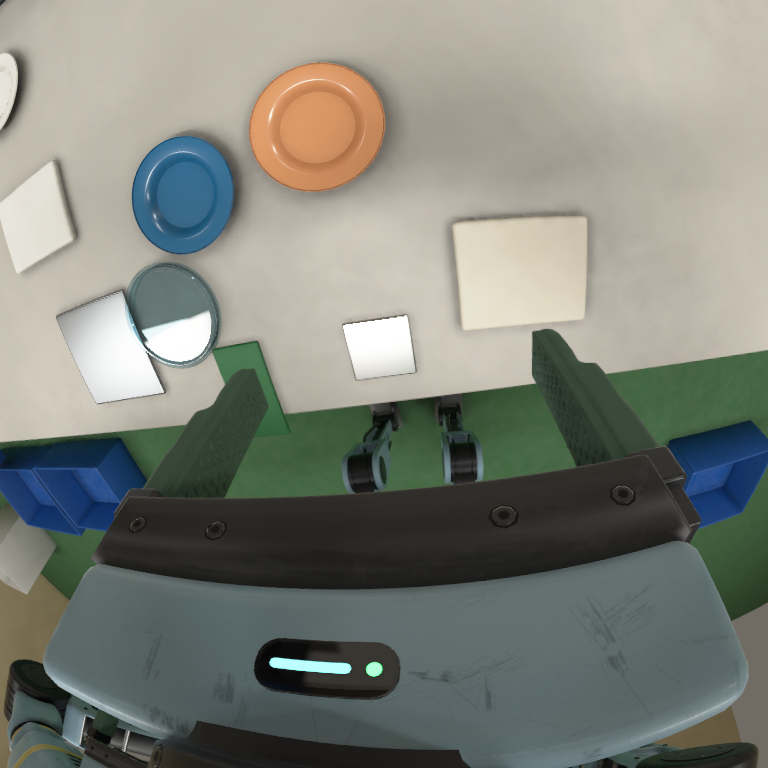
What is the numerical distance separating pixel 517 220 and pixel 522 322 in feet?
0.276

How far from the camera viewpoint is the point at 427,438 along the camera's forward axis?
55.04 inches

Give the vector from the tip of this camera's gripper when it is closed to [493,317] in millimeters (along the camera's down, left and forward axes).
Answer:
(-48, -85, 151)

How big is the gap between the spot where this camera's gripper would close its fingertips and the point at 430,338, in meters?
0.182

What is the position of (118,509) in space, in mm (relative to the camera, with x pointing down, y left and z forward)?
(34, 71, 84)

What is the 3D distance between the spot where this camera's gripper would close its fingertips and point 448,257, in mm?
173

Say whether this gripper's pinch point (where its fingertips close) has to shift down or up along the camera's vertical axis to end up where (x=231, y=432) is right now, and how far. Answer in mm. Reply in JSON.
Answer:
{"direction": "down", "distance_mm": 22}

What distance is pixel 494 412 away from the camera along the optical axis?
1326mm

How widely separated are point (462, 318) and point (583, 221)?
0.417 feet

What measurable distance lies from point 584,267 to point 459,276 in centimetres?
10.4

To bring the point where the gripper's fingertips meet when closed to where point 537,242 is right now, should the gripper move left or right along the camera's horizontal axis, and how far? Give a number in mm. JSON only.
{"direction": "right", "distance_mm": 114}

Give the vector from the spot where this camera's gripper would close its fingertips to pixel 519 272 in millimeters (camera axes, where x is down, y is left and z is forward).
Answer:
(-82, -102, 130)

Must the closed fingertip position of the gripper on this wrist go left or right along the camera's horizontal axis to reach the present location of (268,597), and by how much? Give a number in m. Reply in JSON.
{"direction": "left", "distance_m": 0.020}

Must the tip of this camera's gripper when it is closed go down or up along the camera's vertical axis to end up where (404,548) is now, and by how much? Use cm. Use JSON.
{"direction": "down", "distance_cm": 3.0}

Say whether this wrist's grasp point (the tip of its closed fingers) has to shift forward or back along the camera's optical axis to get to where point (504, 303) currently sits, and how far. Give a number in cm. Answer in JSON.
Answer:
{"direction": "forward", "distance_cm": 14.4}

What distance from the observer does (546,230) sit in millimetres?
264

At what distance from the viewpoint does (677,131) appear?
0.211 m

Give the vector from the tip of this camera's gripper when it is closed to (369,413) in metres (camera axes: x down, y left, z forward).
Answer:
(0.108, 0.054, 1.201)

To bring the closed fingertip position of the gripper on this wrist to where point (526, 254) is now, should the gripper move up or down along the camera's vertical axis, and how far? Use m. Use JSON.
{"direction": "up", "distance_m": 0.094}

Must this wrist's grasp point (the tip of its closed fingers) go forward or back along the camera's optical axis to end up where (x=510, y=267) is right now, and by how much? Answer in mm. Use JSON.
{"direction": "forward", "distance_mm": 129}
